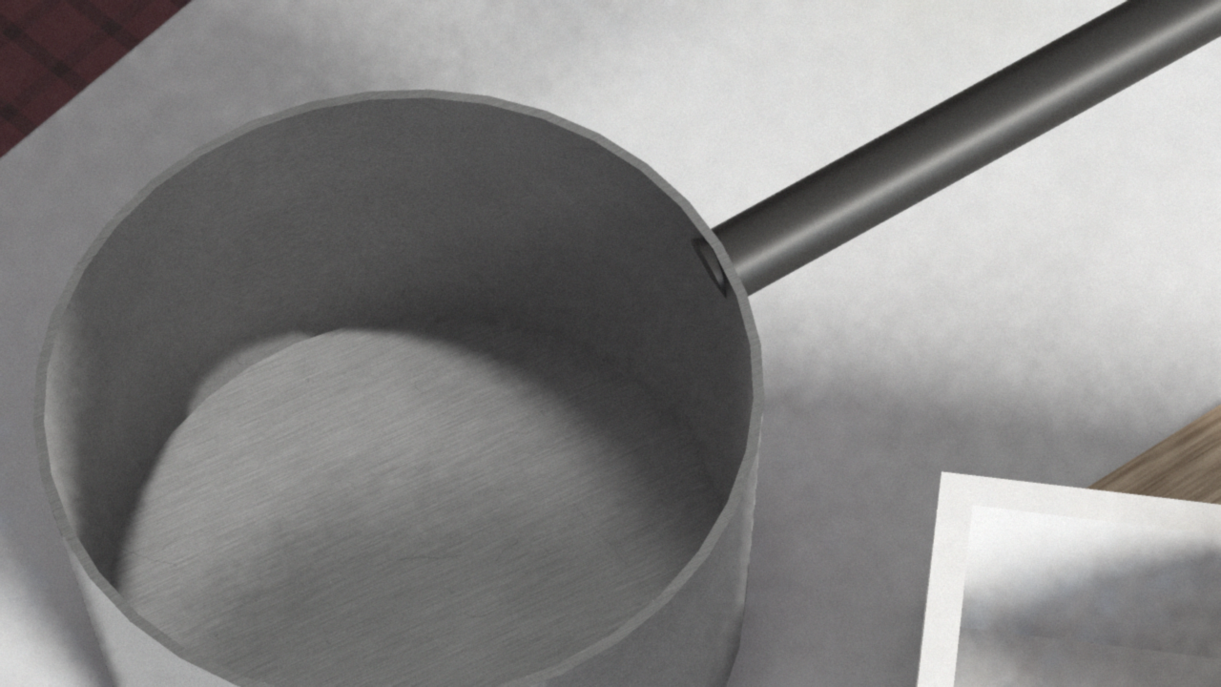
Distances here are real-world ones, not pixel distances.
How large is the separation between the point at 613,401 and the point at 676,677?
0.455 ft

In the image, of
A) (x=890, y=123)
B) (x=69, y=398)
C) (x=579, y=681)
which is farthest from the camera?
(x=890, y=123)

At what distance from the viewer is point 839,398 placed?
1115 millimetres

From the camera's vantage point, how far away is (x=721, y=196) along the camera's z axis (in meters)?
1.156

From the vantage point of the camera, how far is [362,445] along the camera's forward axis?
110.3 centimetres

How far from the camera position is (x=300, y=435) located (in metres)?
1.105

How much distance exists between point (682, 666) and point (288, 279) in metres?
0.190

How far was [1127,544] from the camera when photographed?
1011 mm

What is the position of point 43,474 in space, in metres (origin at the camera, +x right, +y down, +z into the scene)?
(-0.153, 0.035, 0.970)

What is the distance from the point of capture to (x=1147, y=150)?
116.3cm

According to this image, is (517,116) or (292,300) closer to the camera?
(517,116)

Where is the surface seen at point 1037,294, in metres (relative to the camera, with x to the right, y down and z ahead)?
(0.135, -0.015, 1.134)

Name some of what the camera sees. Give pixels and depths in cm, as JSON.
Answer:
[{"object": "pot", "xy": [461, 383], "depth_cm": 111.5}]

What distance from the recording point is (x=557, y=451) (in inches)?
43.35

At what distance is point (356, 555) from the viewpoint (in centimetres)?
108.3

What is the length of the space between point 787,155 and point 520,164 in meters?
0.139

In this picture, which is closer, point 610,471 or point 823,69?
point 610,471

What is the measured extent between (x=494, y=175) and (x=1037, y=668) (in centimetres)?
21.6
